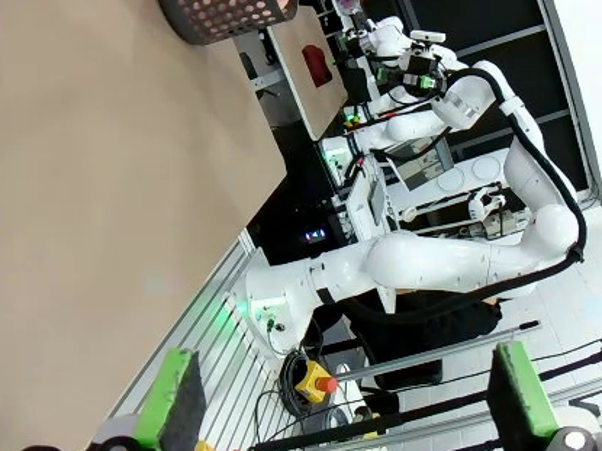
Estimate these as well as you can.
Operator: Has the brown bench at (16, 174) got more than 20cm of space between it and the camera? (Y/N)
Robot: Y
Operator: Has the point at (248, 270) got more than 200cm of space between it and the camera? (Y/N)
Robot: N
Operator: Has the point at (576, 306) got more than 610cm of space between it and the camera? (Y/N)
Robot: N
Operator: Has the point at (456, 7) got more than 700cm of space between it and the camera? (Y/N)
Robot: N
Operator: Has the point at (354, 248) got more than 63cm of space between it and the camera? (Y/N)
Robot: Y
